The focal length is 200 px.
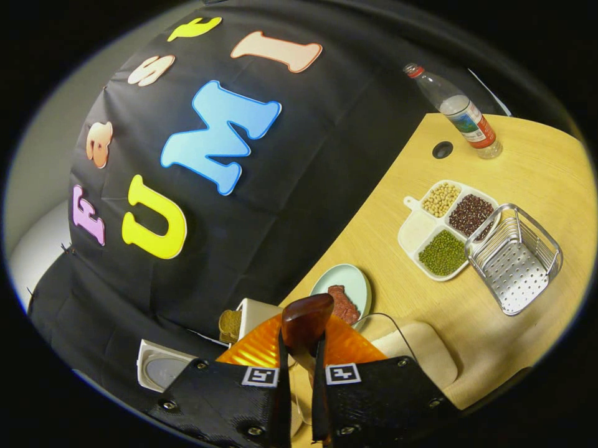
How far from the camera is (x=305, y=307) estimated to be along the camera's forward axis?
81mm

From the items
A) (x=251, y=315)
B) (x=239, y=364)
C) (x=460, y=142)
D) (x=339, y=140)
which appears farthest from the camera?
(x=339, y=140)

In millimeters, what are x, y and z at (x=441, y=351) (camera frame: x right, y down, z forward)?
(181, 182, 153)

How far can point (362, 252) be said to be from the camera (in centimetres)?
45.9

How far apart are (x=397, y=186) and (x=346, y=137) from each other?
0.775 ft

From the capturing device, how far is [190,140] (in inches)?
20.35

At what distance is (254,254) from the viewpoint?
68.4 centimetres

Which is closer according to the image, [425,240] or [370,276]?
[425,240]

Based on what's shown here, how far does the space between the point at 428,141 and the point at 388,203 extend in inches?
8.70

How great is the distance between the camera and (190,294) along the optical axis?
72.2 centimetres

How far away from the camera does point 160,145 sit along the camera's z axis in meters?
0.509

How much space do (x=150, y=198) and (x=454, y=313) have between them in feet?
2.875

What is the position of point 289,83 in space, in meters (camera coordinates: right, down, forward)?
(-0.029, -0.483, 0.466)

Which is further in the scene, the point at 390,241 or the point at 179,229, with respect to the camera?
the point at 179,229

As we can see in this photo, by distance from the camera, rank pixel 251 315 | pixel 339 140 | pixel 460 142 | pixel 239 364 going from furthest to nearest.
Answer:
1. pixel 339 140
2. pixel 251 315
3. pixel 460 142
4. pixel 239 364

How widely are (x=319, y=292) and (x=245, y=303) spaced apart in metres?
0.198

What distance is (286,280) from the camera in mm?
736

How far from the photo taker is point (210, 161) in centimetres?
55.3

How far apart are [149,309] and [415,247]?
3.764ft

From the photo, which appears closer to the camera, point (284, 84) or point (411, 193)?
point (411, 193)

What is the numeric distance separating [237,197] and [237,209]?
0.145 feet

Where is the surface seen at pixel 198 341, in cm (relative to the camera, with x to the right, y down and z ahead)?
(-49.2, 64.6, 72.3)

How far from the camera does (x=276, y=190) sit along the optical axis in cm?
60.5
